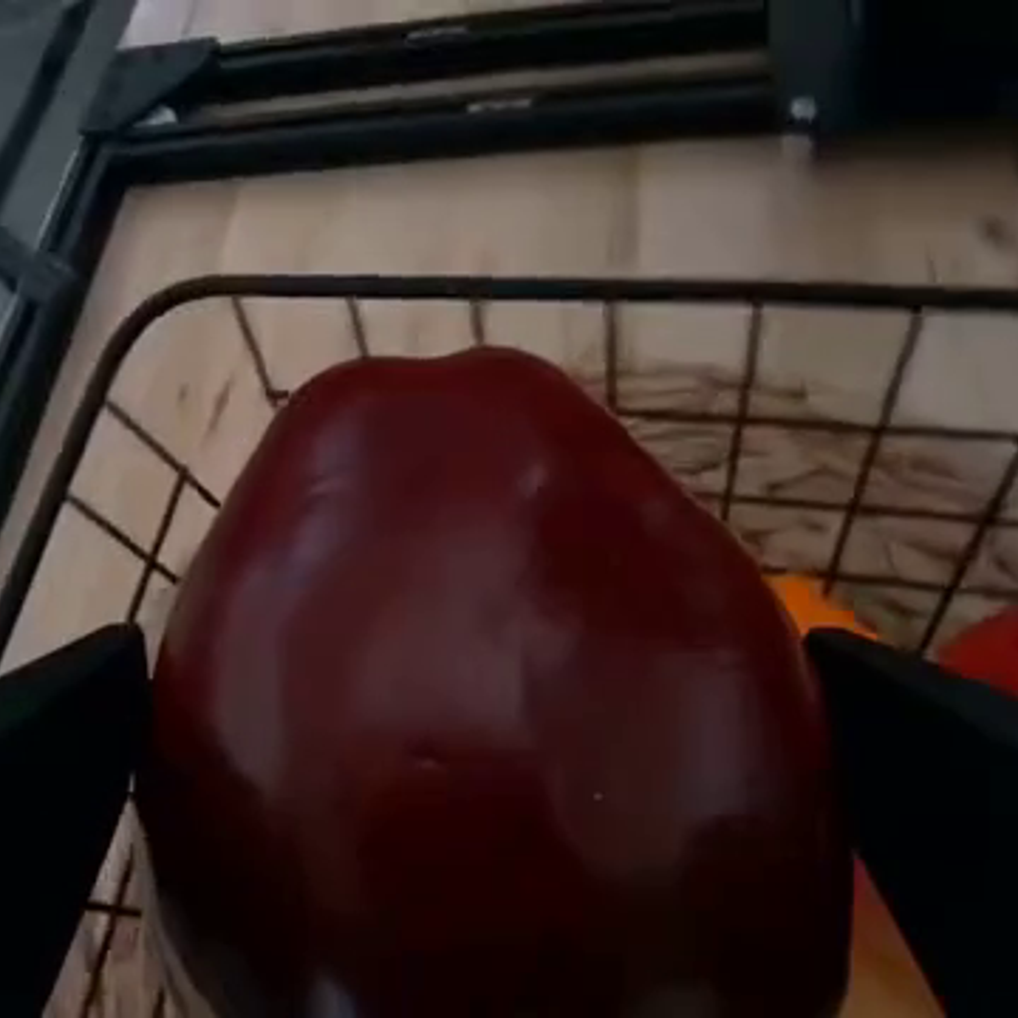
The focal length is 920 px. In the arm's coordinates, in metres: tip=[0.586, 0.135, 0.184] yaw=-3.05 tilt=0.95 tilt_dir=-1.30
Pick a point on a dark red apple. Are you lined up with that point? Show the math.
Dark red apple: pixel (487, 694)
Where the gripper would land if it went straight down: (493, 678)
Error right in the picture ≈ 0.004 m
Error up in the picture ≈ -0.013 m
Picture right, in the arm's axes = (cos(yaw), sin(yaw)) = (cos(-3.05), sin(-3.05)) = (-0.996, -0.091)
Picture up, in the arm's axes = (-sin(yaw), cos(yaw)) = (0.091, -0.996)
Move = error right * picture right + error up * picture up = 0.004 * (-0.996, -0.091) + (-0.013) * (0.091, -0.996) = (-0.005, 0.013) m
Target = tip + move = (0.586, 0.135) + (-0.005, 0.013) = (0.581, 0.148) m
Distance to move = sqrt((-0.005)^2 + 0.013^2) = 0.014 m
Lined up (within 0.02 m)? 0.014 < 0.02, so yes
